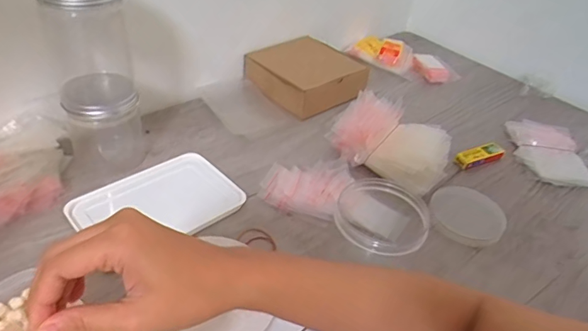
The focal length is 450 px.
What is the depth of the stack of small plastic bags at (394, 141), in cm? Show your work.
Edge pixels: (335, 120), (445, 174)
Physical size ≈ 18.4 cm
Size in pixels = sqrt((445 - 335)^2 + (174 - 120)^2) = 123 px
Distance from the camera = focal length * physical size / size in pixels = 450 * 18.4 / 123 = 67.3 cm
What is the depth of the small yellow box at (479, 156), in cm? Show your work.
Edge pixels: (455, 162), (503, 148)
Physical size ≈ 7.8 cm
Size in pixels = sqrt((503 - 455)^2 + (162 - 148)^2) = 50 px
Distance from the camera = focal length * physical size / size in pixels = 450 * 7.8 / 50 = 70.2 cm
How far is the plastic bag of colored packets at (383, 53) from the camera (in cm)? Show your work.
Edge pixels: (355, 42), (411, 65)
Physical size ≈ 12.9 cm
Size in pixels = sqrt((411 - 355)^2 + (65 - 42)^2) = 61 px
Distance from the camera = focal length * physical size / size in pixels = 450 * 12.9 / 61 = 95.2 cm
